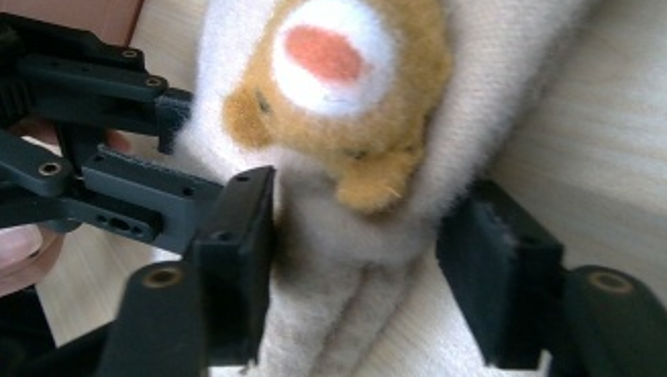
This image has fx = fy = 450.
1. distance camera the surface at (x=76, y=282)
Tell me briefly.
Close to 269 mm.
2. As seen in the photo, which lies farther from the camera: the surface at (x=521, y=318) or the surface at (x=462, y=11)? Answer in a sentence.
The surface at (x=462, y=11) is farther.
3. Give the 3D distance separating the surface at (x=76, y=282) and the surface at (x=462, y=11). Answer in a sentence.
The distance is about 273 mm.
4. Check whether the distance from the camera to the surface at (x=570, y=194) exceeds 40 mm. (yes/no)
Yes.
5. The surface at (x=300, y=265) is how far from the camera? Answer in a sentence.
The camera is 95 mm from the surface at (x=300, y=265).
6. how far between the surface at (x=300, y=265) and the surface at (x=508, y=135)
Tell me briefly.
Looks like 57 mm.
